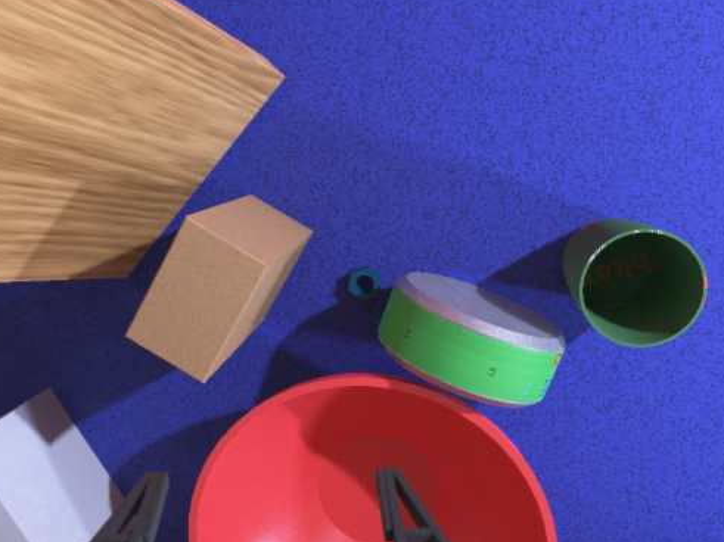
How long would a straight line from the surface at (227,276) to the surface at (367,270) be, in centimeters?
11.2 cm
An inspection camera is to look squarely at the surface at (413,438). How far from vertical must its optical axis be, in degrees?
33°
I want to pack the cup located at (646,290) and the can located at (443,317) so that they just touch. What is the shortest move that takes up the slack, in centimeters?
1.4 cm
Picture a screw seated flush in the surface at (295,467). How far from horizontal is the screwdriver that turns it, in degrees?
53°
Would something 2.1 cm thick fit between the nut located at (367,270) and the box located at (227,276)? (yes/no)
Yes
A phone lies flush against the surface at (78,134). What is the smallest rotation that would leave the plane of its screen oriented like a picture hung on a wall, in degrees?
14°
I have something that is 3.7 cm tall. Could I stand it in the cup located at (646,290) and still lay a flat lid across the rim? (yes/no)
Yes
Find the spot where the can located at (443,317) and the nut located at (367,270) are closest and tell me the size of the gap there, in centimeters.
1.7 cm
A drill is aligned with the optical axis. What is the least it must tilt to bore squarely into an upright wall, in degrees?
78°
